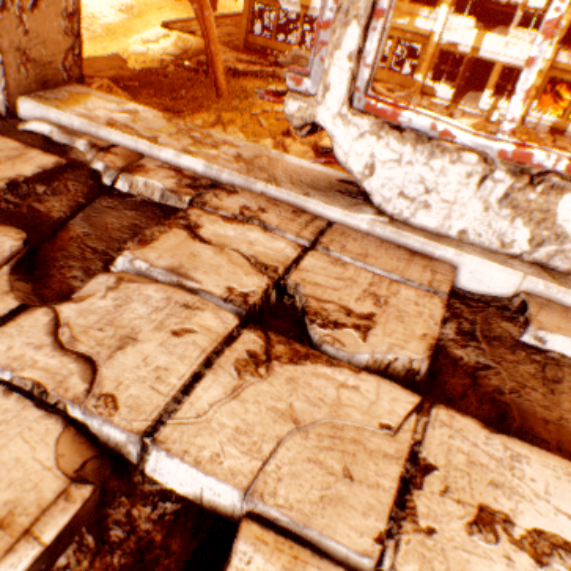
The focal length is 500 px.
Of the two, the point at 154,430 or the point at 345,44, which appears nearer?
the point at 154,430

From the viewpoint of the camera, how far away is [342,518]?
1045 millimetres

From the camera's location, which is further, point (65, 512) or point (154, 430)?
point (154, 430)

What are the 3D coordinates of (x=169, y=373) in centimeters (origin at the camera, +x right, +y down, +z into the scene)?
(-30, 23, 126)

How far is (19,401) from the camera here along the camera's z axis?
1122 mm

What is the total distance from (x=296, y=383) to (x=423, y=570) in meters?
0.52

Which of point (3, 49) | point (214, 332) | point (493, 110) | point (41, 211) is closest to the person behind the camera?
point (214, 332)

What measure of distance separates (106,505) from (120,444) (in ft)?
0.47

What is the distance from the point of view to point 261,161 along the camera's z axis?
248 cm

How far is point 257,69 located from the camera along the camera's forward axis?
21.6m

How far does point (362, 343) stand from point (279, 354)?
10.9 inches

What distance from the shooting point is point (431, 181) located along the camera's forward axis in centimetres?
210

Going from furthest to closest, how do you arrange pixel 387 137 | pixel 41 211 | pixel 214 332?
pixel 387 137 > pixel 41 211 > pixel 214 332

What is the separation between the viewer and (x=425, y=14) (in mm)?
24734

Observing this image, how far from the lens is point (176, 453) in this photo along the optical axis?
3.58 ft

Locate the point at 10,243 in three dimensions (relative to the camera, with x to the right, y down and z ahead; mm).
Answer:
(-910, -136, 1610)

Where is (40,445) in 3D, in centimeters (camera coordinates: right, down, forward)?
(-53, 35, 104)

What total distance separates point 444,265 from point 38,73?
7.48 ft

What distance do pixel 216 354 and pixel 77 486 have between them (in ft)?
1.59

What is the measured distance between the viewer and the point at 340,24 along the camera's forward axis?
1.98 metres

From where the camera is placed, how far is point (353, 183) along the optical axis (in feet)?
7.95

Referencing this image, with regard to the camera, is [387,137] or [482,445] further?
[387,137]

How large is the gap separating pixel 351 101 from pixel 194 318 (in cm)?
122
